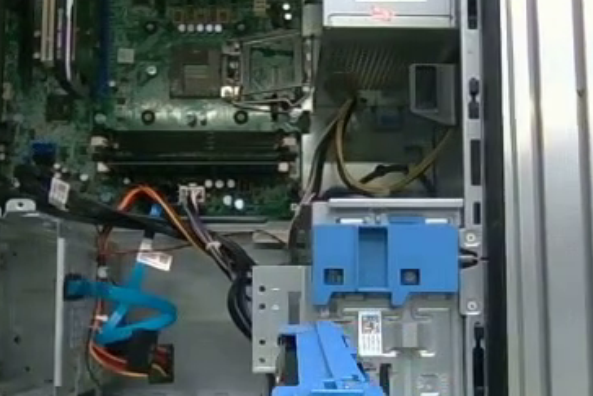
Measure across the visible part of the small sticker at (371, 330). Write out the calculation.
Actual size ≈ 2.6 cm
Edges: (371, 310), (371, 356)
Size in pixels = 356 - 310 = 46 px
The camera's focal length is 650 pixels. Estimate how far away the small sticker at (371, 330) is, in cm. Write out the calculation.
Distance from the camera = focal length × actual size / size in pixels = 650 × 2.6 / 46 = 36.7 cm
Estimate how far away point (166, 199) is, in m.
0.489
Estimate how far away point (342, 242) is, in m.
0.361
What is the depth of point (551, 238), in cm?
53.9
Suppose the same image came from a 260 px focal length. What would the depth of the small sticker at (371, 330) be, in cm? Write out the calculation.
Distance from the camera = focal length × actual size / size in pixels = 260 × 2.6 / 46 = 14.7 cm
